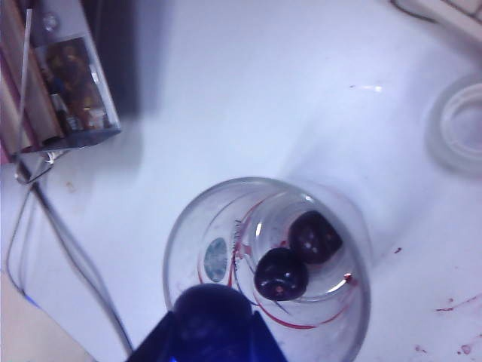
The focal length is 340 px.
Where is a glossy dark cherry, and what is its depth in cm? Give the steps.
Location: (313, 239)
Edges: (296, 220), (329, 257)
Size in pixels = sqrt((329 - 296)**2 + (257 - 220)**2) = 50 px
Real size ~ 2.5 cm
Depth = focal length * real size / size in pixels = 340 * 2.5 / 50 = 17.0 cm
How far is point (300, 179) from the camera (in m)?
0.210
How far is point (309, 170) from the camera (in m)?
0.207
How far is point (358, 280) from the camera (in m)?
0.189
